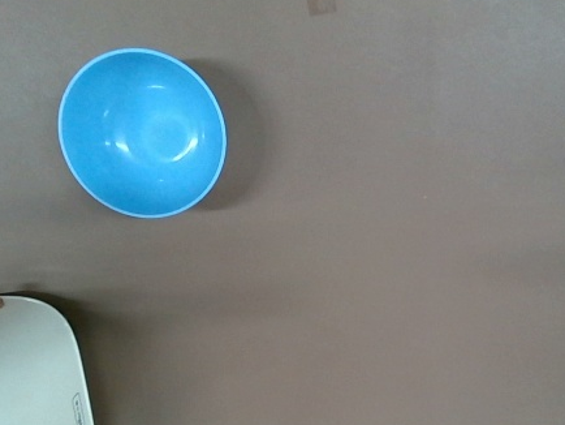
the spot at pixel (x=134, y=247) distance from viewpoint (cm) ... 50.3
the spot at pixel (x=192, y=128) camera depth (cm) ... 46.3
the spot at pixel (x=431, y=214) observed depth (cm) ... 47.7
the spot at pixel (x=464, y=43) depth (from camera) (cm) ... 44.5
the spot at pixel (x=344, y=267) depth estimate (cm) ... 49.3
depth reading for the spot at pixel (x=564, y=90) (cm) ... 44.6
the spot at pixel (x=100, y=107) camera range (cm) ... 45.0
